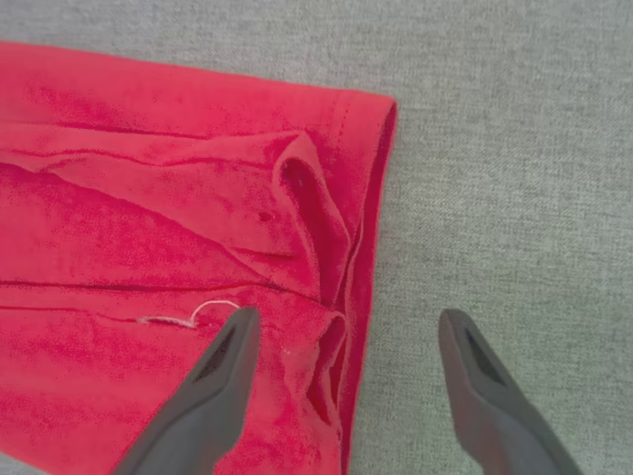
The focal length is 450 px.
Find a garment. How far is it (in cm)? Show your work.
Pixel: (34, 216)
Endpoints: (24, 461), (83, 52)
Size in the image = sqrt((83 - 24)^2 + (461 - 52)^2) = 413 px
Actual size: about 13.8 cm
Depth = focal length * actual size / size in the image = 450 * 13.8 / 413 = 15.0 cm
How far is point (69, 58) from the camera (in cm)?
14.6
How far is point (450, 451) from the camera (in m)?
0.14
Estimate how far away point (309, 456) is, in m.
0.14
